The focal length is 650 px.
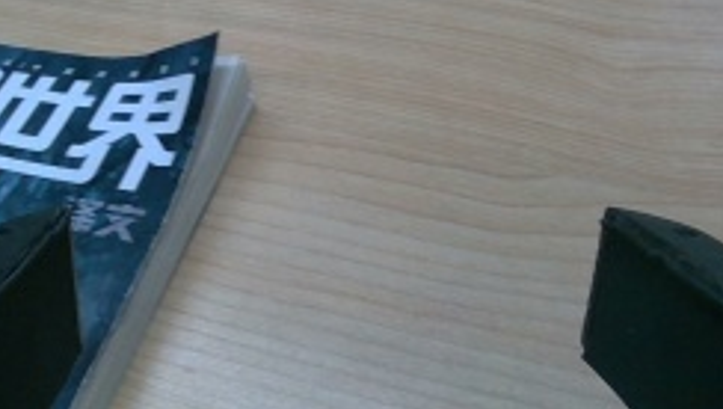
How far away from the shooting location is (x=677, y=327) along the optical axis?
8.4 centimetres

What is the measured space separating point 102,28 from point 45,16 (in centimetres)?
2.9

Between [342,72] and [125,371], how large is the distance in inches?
4.70

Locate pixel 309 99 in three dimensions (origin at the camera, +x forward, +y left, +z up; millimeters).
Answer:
(213, 18, 35)

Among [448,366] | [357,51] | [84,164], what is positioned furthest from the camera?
[357,51]

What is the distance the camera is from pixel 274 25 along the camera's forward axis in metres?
0.235

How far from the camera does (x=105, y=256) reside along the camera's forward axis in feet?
0.541

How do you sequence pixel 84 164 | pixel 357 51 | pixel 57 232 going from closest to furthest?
pixel 57 232 → pixel 84 164 → pixel 357 51

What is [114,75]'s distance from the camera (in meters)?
0.207

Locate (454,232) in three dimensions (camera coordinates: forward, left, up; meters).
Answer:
(0.183, -0.025, -0.008)

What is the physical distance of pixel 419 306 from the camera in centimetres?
17.1

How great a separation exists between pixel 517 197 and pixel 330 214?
53 mm

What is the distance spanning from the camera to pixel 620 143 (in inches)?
7.83

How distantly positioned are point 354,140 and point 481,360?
77 mm

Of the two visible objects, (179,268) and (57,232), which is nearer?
(57,232)

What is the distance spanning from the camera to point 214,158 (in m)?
0.190

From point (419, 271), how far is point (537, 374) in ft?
0.126

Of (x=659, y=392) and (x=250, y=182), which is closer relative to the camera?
(x=659, y=392)

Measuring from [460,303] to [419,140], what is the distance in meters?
0.055

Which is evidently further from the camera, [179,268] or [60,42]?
[60,42]

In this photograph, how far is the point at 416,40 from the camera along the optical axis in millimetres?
227

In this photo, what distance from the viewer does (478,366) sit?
162 mm

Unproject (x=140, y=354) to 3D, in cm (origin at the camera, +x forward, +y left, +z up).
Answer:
(16.4, 5.9, -4.0)
